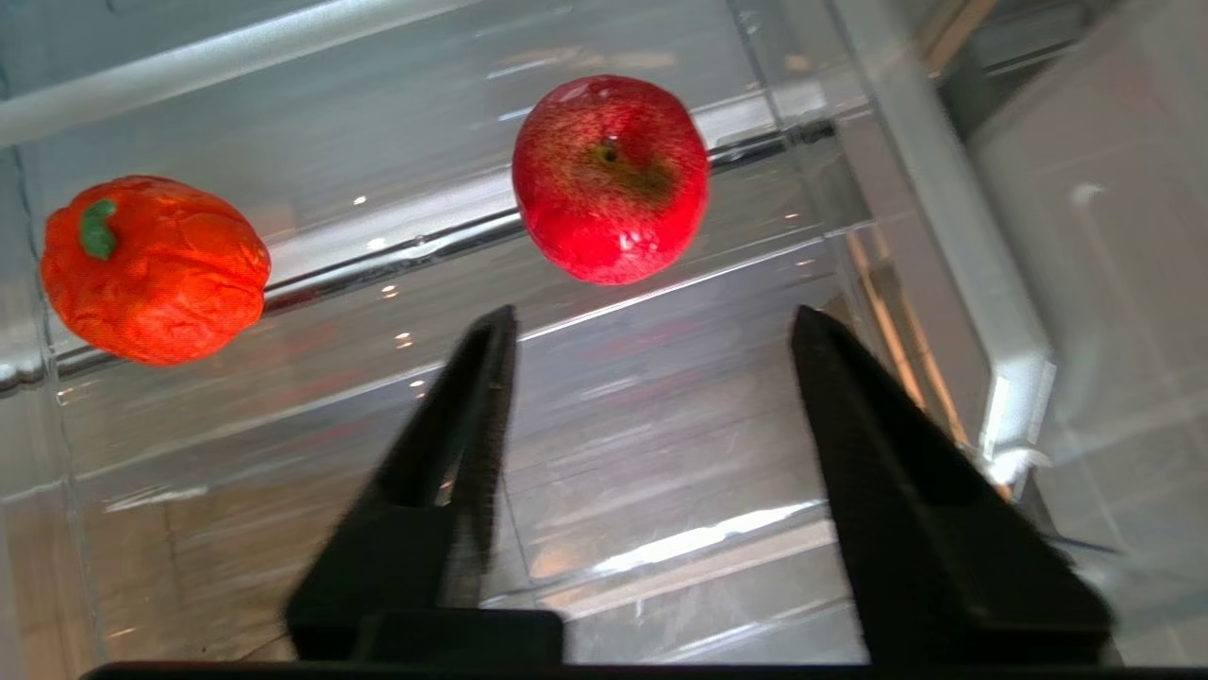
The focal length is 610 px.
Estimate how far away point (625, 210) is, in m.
0.217
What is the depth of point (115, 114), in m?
0.286
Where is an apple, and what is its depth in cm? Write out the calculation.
Location: (610, 179)
Opposite edges: (512, 180), (708, 180)
Span in the image = 708 - 512 = 196 px
Real span ≈ 7.3 cm
Depth = focal length · real span / span in the image = 610 · 7.3 / 196 = 22.7 cm
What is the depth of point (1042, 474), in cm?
25.6
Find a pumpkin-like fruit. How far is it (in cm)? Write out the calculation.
Location: (153, 269)
Opposite edges: (139, 362), (169, 178)
Span in the image = √((169 - 139)² + (362 - 178)²) = 186 px
Real span ≈ 7.9 cm
Depth = focal length · real span / span in the image = 610 · 7.9 / 186 = 25.9 cm
